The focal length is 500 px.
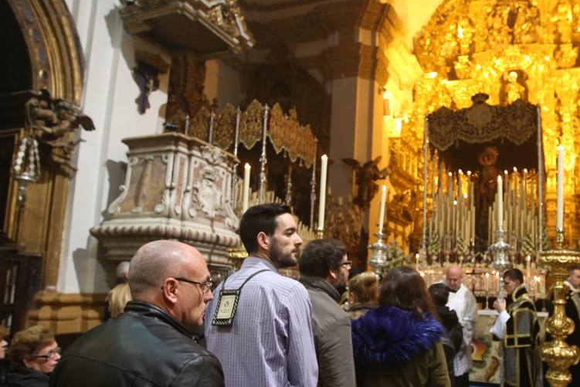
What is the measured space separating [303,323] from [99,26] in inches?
187

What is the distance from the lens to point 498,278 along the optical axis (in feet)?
23.7

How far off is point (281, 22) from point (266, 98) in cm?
216

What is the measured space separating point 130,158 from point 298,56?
7996 millimetres

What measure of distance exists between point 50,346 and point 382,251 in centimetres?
334

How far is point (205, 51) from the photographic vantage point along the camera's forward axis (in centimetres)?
656

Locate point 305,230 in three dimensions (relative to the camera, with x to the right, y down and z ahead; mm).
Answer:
(269, 579, 7763)

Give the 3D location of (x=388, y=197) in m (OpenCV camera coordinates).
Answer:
(2.42, 0.10, 11.90)

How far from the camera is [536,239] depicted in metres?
8.05

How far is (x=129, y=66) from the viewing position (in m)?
5.90

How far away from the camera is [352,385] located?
7.20 feet

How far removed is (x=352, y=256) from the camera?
10078mm

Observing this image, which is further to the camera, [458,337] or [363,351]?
[458,337]

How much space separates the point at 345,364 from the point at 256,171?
702 cm

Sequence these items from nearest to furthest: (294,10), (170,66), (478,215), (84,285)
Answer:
1. (84,285)
2. (170,66)
3. (478,215)
4. (294,10)

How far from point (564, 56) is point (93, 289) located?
12.5 metres

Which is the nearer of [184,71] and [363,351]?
[363,351]

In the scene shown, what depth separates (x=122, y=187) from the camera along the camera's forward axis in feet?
18.0

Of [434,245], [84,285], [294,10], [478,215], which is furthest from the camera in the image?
[294,10]

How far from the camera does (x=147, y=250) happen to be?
1.68 m

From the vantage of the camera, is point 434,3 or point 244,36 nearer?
point 244,36

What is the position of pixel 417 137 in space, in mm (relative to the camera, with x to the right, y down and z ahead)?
(3368, -1477, 12883)

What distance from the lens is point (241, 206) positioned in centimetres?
652
